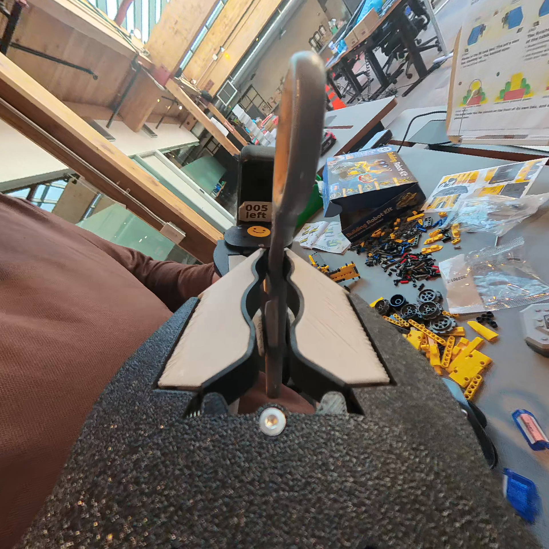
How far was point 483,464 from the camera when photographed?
4.9 centimetres

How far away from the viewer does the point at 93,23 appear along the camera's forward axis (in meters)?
2.85

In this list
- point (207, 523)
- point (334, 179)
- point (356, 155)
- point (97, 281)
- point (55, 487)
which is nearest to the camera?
point (207, 523)

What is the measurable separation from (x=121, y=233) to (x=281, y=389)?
11.129ft

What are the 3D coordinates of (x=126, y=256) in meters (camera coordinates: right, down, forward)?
(-0.255, -0.031, 0.396)

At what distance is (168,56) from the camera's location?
4.44 metres

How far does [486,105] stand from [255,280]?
2.227ft

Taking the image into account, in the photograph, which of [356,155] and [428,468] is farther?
[356,155]

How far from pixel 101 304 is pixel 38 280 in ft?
0.19

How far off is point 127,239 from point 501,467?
3.46m

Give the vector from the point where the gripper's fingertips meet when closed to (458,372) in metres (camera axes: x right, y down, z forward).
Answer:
(0.275, 0.160, 0.192)

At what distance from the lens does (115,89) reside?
4536 mm

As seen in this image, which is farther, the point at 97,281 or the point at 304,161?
the point at 97,281

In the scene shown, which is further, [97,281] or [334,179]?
[334,179]

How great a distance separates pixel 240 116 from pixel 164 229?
3711 millimetres

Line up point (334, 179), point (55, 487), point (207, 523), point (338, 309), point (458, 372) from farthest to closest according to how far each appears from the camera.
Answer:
1. point (334, 179)
2. point (458, 372)
3. point (55, 487)
4. point (338, 309)
5. point (207, 523)

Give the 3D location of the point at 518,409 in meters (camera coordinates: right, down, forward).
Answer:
(0.290, 0.161, 0.274)

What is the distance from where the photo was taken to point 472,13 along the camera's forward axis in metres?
0.45

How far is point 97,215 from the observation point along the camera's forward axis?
2.78m

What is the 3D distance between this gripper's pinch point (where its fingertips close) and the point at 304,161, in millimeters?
79

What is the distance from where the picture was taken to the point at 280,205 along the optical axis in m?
0.10

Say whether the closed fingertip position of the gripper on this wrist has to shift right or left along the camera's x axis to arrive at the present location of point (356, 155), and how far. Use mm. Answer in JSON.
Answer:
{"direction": "right", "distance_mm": 286}

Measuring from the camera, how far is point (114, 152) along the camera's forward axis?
118.2 cm

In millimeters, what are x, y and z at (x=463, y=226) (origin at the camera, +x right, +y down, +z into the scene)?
(394, -99, 481)

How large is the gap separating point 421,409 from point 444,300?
463mm

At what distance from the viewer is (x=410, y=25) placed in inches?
105.85

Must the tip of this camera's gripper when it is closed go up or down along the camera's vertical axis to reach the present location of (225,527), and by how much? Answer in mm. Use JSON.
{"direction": "down", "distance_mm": 56}
